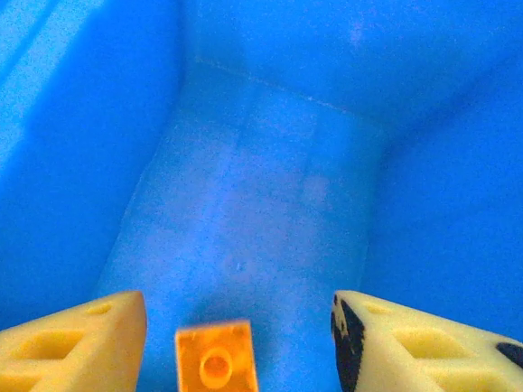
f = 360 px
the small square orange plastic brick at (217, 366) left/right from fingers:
left 0.008 m
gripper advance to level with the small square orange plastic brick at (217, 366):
0.029 m
